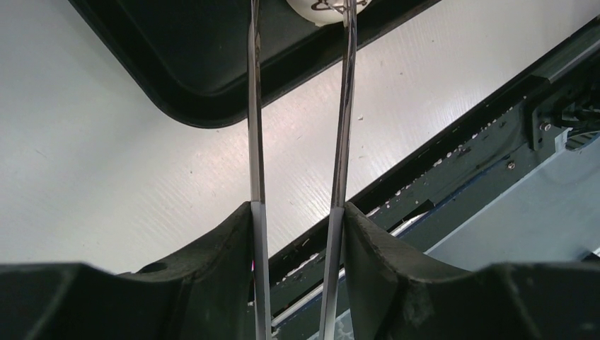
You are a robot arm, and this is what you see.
depth reading for the spot at pixel 578,30 (centimeters): 30
depth of the spot at pixel 44,23 (centimeters): 16
front-most of the spot at pixel 435,134, the spot at pixel 213,224: spot at pixel 213,224
more distant: the spot at pixel 422,77 or the spot at pixel 322,69: spot at pixel 422,77
estimated depth of the spot at pixel 480,98 (centimeters): 30
straight-line distance the spot at pixel 435,134 to the spot at pixel 213,224 (centimeters): 23
